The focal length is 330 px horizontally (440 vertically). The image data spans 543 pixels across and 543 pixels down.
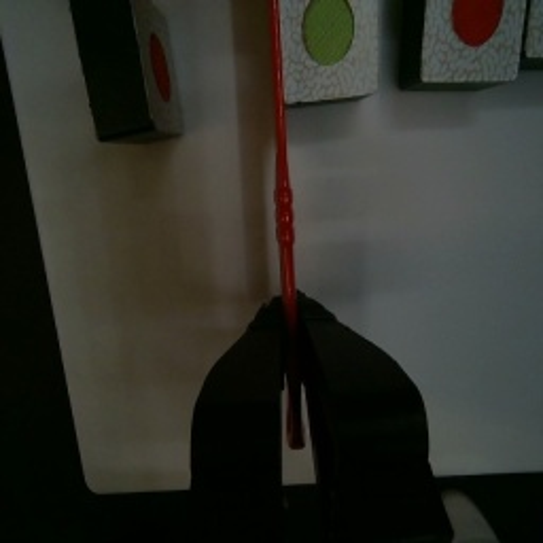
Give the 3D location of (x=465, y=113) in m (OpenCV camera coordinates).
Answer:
(0.081, -0.050, 0.139)

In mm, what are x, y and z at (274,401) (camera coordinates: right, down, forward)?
(0, 22, 76)

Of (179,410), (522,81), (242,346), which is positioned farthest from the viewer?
(179,410)

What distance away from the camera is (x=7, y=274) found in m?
0.161

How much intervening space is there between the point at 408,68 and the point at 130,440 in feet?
0.616

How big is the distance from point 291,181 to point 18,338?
0.494 ft

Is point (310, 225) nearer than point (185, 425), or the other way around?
point (310, 225)

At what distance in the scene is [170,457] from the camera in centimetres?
18.0

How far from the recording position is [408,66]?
125mm

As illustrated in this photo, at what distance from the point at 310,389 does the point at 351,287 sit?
5.7 cm

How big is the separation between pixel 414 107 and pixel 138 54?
0.108 metres

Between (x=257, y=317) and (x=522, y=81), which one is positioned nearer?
(x=257, y=317)

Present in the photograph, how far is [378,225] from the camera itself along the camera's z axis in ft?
0.493

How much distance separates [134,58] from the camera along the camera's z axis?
10.4cm

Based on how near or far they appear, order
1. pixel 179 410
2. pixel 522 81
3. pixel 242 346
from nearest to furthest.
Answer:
pixel 242 346, pixel 522 81, pixel 179 410

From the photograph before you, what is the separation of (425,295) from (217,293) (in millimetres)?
99

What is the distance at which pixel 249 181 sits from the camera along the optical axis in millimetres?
148

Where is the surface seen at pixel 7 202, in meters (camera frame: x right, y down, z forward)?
(-0.124, -0.024, 0.153)

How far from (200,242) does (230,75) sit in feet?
0.185

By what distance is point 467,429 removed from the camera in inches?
6.70

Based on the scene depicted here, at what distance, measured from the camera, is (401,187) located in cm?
14.6

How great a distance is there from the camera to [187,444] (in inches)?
6.99

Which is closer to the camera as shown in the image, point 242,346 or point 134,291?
point 242,346
